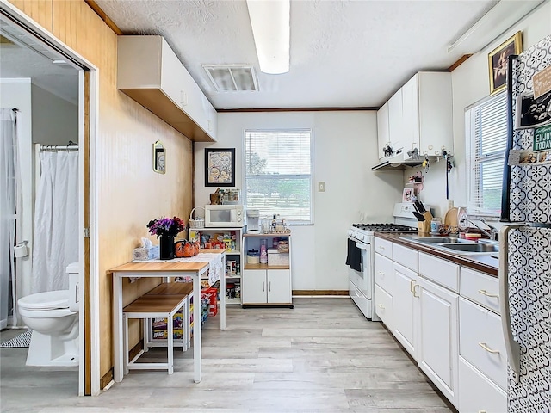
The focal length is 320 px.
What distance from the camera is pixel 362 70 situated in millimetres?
3045

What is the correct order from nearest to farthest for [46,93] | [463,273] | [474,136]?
[463,273] < [474,136] < [46,93]

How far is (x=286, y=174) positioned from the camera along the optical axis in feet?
14.1

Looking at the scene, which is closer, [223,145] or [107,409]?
[107,409]

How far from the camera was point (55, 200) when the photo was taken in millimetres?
3033

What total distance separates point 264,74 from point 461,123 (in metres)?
1.84

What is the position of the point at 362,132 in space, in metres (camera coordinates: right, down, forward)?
(1.13, -0.96, 4.23)

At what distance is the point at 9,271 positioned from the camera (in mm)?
3074

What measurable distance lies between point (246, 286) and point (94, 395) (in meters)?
1.96

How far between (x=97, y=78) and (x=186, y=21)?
71 centimetres

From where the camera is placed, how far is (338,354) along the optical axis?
8.50 ft

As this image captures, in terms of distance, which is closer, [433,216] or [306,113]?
[433,216]

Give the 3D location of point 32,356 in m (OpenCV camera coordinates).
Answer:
(-1.83, 1.13, 2.44)

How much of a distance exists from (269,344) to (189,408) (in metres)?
0.98

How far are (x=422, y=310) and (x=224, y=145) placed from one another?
3.10 metres

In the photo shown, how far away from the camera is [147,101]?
2.58 meters

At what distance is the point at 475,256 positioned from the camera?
169 cm

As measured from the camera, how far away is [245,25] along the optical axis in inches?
89.8

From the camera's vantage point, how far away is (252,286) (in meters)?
3.80

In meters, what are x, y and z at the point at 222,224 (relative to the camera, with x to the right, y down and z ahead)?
(-0.63, 0.22, 3.84)

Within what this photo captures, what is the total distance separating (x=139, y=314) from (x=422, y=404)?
189cm

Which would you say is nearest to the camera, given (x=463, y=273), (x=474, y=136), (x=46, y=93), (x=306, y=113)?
(x=463, y=273)
